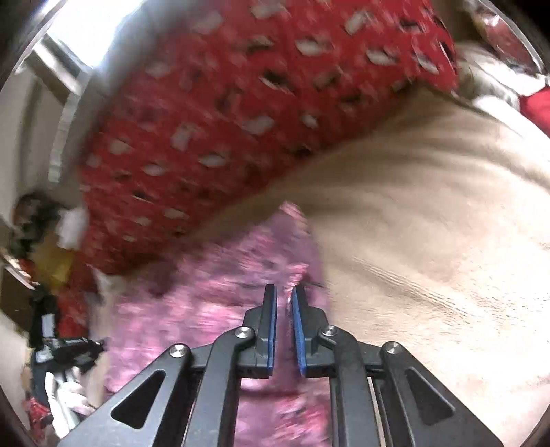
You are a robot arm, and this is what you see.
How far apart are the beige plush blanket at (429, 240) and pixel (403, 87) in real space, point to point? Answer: roughly 24 cm
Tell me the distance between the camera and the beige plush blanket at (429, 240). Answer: roughly 12 cm
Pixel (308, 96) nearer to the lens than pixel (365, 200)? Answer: no
